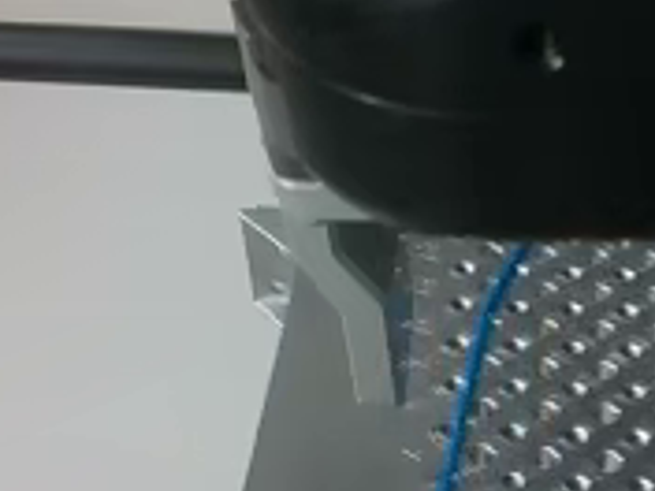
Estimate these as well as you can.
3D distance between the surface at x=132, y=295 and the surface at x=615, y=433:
8 inches
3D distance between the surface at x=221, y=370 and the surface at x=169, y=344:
1 inch
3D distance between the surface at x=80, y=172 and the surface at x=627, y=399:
11 inches
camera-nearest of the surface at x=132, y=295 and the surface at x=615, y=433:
the surface at x=615, y=433
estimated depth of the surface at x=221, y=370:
16 inches
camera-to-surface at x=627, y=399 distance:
14 inches
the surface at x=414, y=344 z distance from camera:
15 inches
